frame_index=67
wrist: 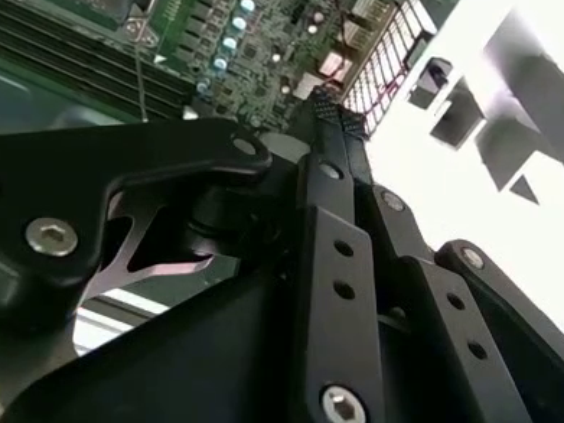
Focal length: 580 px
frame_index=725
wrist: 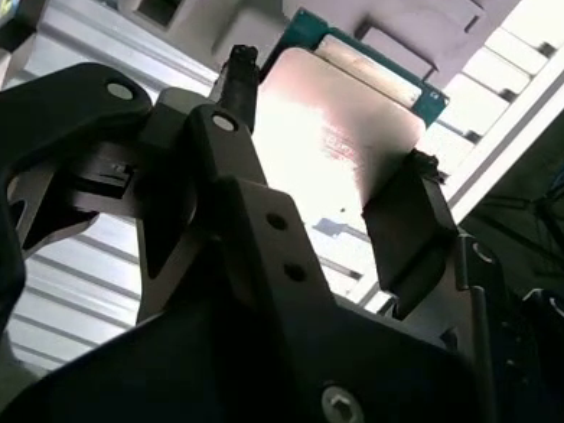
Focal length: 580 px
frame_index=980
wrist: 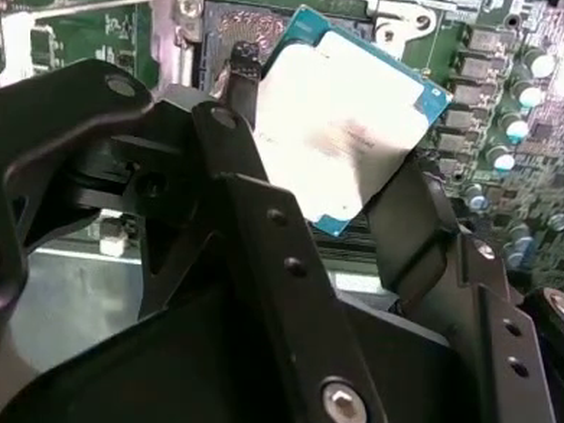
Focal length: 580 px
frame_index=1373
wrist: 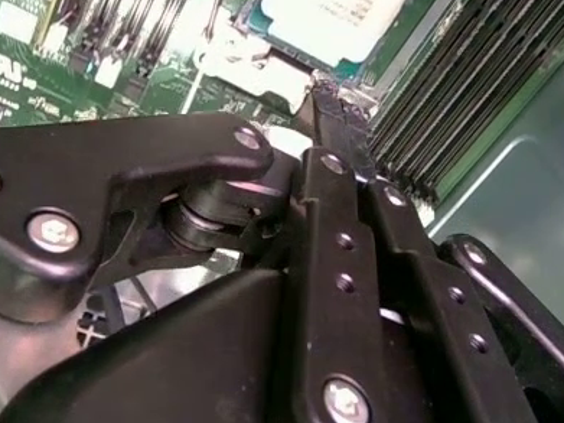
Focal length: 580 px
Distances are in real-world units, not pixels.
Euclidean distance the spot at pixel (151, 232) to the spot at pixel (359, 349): 0.051 meters
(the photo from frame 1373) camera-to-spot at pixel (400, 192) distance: 0.130 meters
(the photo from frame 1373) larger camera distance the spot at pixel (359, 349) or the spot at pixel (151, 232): The spot at pixel (151, 232)
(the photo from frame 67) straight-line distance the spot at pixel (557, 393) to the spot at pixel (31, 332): 0.080 meters
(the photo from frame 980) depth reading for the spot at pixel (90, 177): 0.102 meters
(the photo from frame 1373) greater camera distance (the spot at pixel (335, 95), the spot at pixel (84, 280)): The spot at pixel (335, 95)
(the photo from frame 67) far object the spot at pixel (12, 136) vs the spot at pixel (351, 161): The spot at pixel (351, 161)
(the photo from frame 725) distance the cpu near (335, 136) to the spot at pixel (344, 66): 0.019 meters
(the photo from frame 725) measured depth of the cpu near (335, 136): 0.146 meters
